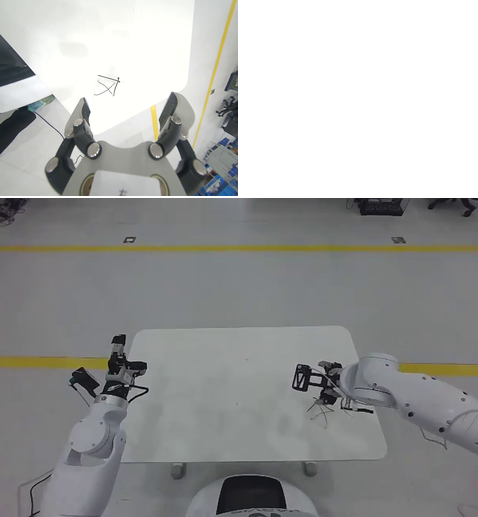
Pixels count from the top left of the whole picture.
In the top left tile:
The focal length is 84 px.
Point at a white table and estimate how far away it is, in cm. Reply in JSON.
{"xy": [130, 36], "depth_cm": 28.0}
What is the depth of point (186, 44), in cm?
37.1
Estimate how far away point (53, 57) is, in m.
0.234
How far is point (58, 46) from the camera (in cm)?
22.9
